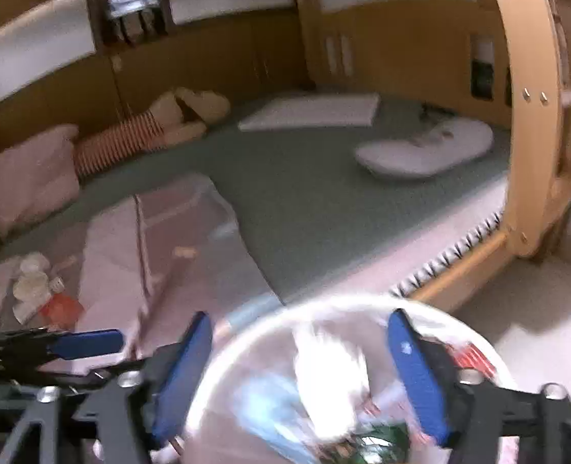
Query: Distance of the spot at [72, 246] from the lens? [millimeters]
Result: Depth: 645 mm.
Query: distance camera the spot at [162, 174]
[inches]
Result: Roughly 35.3 in.
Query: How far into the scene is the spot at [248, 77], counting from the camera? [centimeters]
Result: The camera is 155.1 cm from the spot at [248, 77].
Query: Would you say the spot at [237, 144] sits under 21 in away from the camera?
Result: No.
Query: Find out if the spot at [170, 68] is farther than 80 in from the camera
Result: No.
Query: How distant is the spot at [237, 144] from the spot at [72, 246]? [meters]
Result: I get 0.600 m.
